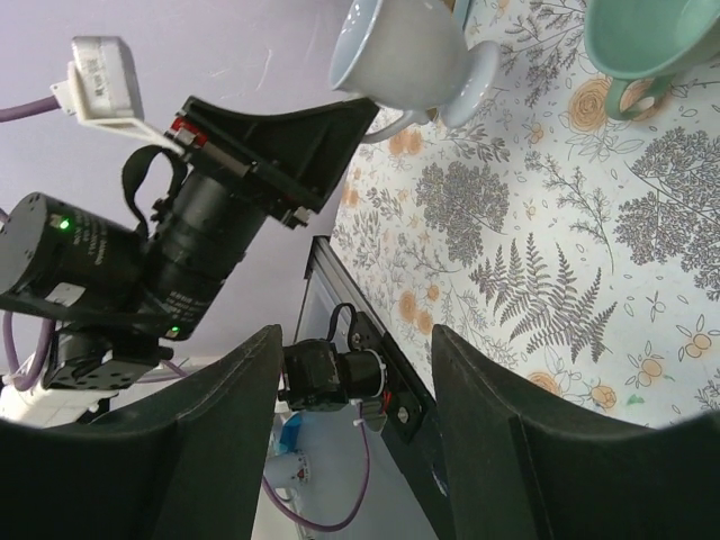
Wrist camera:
| sensor-to-point at (215,520) distance | 8 cm |
| real distance the point at (215,520) to the point at (241,451) | 2 cm |
| depth to the point at (108,356) | 29 cm |
| viewer distance to the point at (669,48) | 28 cm |
| direct distance the point at (669,48)–the point at (396,187) | 34 cm |
| the point at (221,20) depth value | 58 cm |
| the point at (241,451) depth from viewpoint | 10 cm |
| distance from camera to the point at (527,388) | 9 cm |
